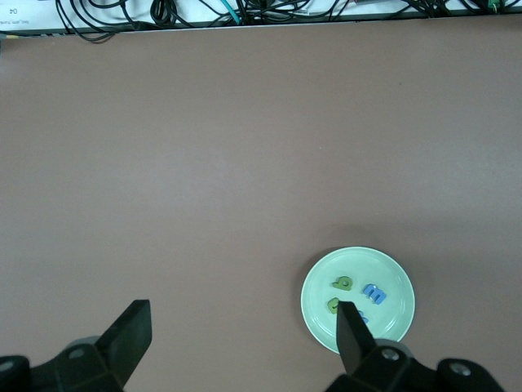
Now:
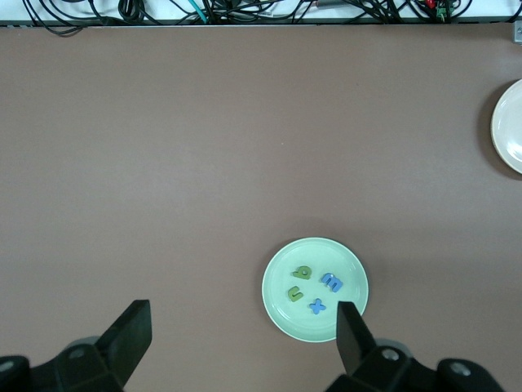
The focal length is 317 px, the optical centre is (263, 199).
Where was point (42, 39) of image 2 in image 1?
[74, 46]
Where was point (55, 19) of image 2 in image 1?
[87, 25]
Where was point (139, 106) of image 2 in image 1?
[171, 111]
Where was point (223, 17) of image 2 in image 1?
[256, 17]
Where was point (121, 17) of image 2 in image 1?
[152, 21]
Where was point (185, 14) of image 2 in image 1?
[218, 15]
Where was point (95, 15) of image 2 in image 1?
[127, 20]
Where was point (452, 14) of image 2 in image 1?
[505, 3]
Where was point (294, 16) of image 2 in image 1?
[331, 13]
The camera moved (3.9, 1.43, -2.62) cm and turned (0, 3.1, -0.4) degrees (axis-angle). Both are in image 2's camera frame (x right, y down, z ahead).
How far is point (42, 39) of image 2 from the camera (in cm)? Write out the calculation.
In image 1: (74, 46)
Lens distortion: small
With the camera's turn undone = (74, 46) rotated by (0, -3.1, 0.4) degrees = (51, 39)
Parallax in x = 51 - 42 = 9 px, too small to triangulate
Depth by eye ≈ 64.9 cm
